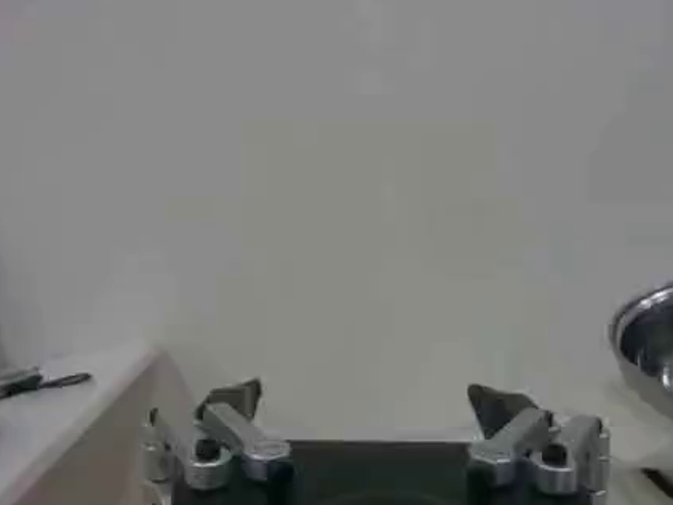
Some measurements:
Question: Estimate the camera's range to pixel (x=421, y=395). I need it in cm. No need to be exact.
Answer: around 70 centimetres

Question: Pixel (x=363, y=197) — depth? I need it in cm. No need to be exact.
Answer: around 65 centimetres

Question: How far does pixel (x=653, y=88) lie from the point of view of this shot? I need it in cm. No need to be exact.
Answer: around 60 centimetres

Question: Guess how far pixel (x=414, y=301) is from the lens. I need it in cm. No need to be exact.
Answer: around 67 centimetres

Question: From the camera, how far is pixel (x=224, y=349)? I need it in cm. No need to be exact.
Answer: around 70 centimetres

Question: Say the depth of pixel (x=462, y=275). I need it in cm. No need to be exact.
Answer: around 66 centimetres

